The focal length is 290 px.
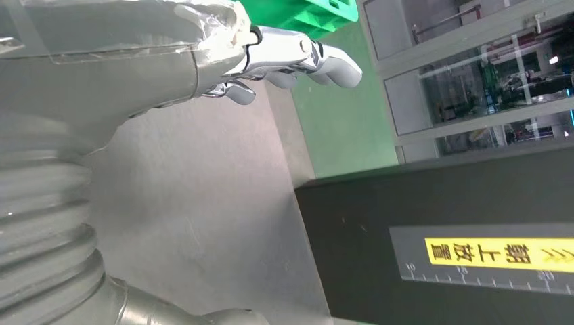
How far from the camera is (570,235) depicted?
17.7 cm
